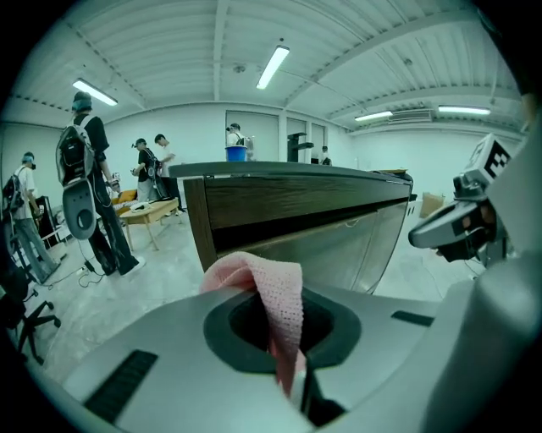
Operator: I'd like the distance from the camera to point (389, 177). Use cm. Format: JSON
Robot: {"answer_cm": 25.6}
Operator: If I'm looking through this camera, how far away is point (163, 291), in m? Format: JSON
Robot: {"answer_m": 0.691}
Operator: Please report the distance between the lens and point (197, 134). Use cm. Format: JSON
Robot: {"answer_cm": 261.3}
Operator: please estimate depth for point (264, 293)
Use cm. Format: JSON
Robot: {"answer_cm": 6.9}
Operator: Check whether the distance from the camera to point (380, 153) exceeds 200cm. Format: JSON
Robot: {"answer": true}
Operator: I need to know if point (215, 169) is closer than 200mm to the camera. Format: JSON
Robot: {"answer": true}
